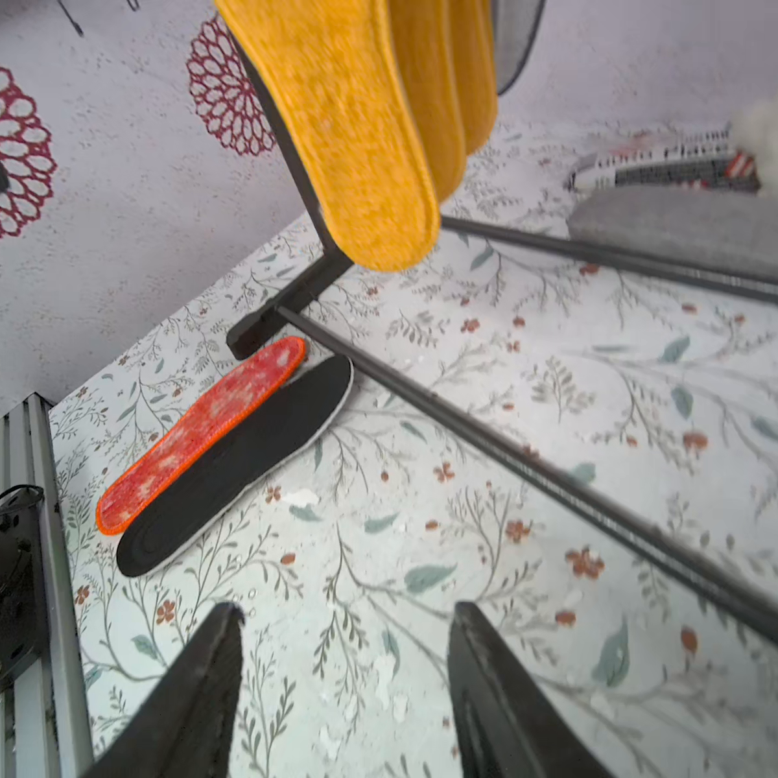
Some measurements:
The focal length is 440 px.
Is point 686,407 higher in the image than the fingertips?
Yes.

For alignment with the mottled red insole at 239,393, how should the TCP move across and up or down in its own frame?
The in-plane displacement from the gripper axis to the mottled red insole at 239,393 amounts to 10.6 centimeters left and 11.1 centimeters down.

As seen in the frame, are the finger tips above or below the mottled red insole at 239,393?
The finger tips appear below the mottled red insole at 239,393 in the frame.

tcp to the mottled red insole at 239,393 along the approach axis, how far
Close to 31.2 centimeters.

